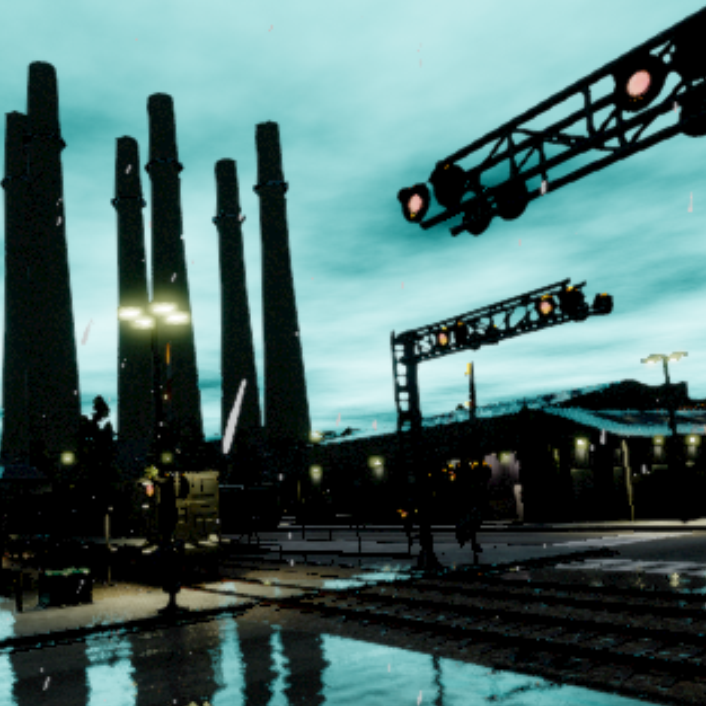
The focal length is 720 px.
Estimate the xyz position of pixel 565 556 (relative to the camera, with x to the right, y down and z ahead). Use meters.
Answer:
(8.18, 8.27, 29.33)

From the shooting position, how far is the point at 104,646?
52.2ft

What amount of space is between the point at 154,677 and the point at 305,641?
3.93m

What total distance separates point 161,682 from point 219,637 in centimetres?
418

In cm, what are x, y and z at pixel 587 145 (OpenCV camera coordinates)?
(327, -289, 1136)

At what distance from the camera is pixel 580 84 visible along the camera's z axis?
1152cm

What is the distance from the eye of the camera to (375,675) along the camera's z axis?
40.9 ft

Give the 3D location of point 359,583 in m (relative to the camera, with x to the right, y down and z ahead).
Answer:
(0.11, 7.77, 23.51)

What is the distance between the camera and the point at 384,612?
724 inches

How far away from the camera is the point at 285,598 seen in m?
20.9

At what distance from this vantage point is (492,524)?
51938 mm

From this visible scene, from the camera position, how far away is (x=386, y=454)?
6407 centimetres

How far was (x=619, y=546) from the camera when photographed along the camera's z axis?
34346 mm

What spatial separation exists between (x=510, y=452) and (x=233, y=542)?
2088cm

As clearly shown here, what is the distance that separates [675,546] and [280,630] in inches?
882

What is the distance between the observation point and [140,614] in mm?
18794

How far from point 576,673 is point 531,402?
49157mm

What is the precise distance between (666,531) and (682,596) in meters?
25.4
